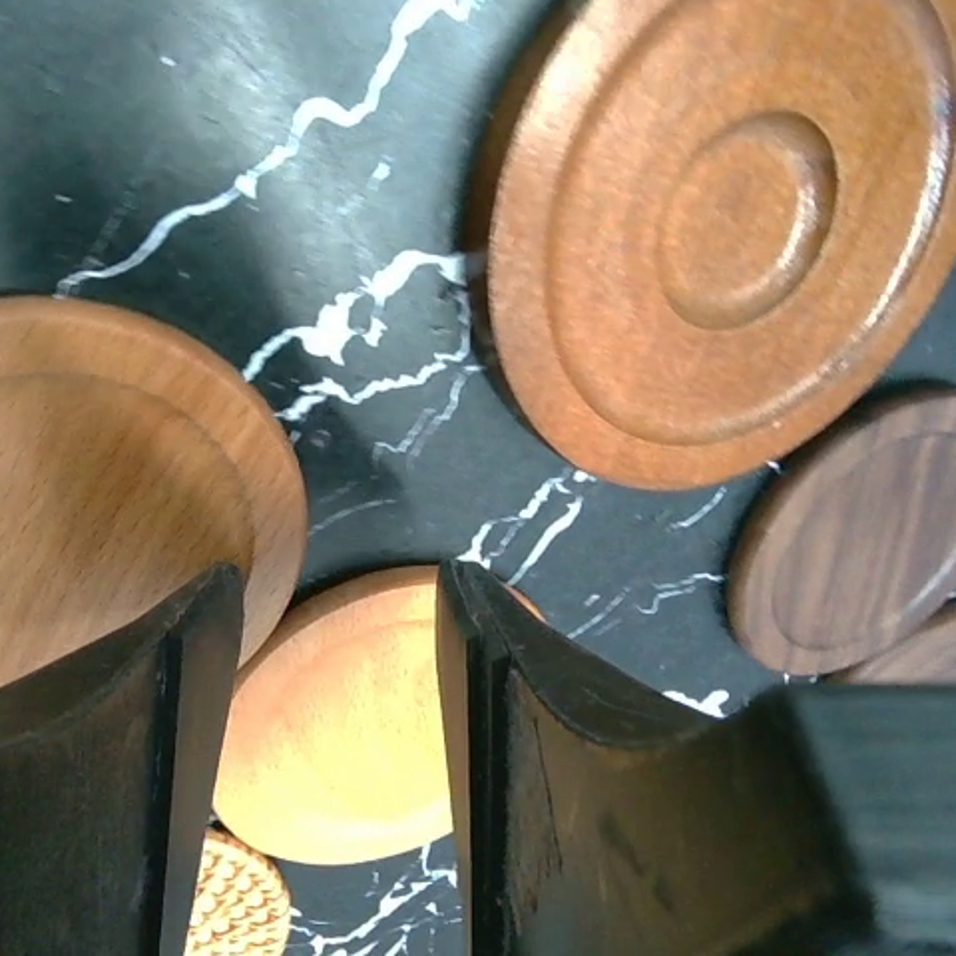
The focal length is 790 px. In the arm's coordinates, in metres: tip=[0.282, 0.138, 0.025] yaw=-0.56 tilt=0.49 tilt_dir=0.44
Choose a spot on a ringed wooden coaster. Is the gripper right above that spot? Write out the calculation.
Ringed wooden coaster: at (729, 218)
Going straight down, the gripper lands at: (320, 538)
Error right in the picture ≈ 0.079 m
Error up in the picture ≈ 0.062 m
Picture right, in the arm's axes = (cos(yaw), sin(yaw)) = (cos(-0.56), sin(-0.56)) = (0.847, -0.531)
Picture up, in the arm's axes = (-sin(yaw), cos(yaw)) = (0.531, 0.847)
Move = error right × picture right + error up × picture up = 0.079 × (0.847, -0.531) + 0.062 × (0.531, 0.847) = (0.100, 0.011) m
New position = tip + move = (0.282, 0.138) + (0.100, 0.011) = (0.382, 0.149) m
Length of the move = √(0.100² + 0.011²) = 0.101 m
Lined up (within 0.02 m)? 0.101 ≥ 0.02, so no
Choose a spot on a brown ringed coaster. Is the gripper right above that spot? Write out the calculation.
Brown ringed coaster: at (877, 526)
Going straight down, the gripper lands at: (320, 538)
Error right in the picture ≈ 0.150 m
Error up in the picture ≈ -0.018 m
Picture right, in the arm's axes = (cos(yaw), sin(yaw)) = (cos(-0.56), sin(-0.56)) = (0.847, -0.531)
Picture up, in the arm's axes = (-sin(yaw), cos(yaw)) = (0.531, 0.847)
Move = error right × picture right + error up × picture up = 0.150 × (0.847, -0.531) + (-0.018) × (0.531, 0.847) = (0.117, -0.095) m
New position = tip + move = (0.282, 0.138) + (0.117, -0.095) = (0.399, 0.043) m
Length of the move = √(0.117² + (-0.095)²) = 0.151 m
Lined up (within 0.02 m)? 0.151 ≥ 0.02, so no
